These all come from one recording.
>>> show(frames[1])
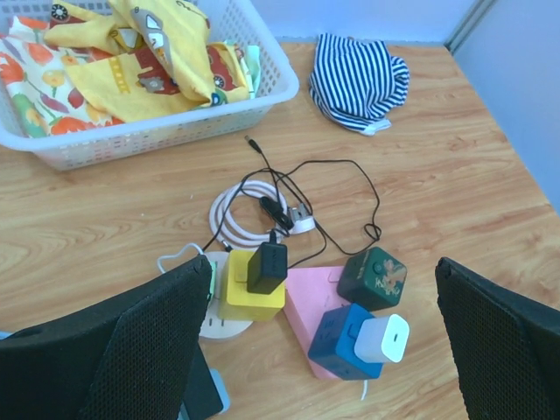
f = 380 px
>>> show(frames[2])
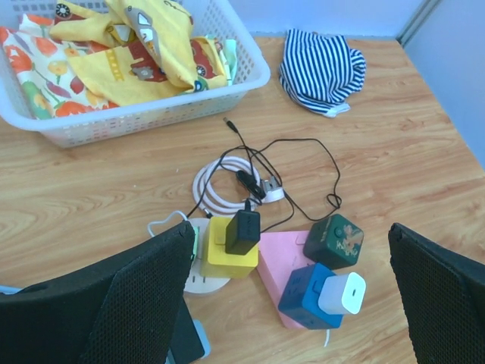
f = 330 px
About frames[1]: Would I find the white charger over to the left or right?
right

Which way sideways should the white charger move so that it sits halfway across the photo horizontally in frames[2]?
left

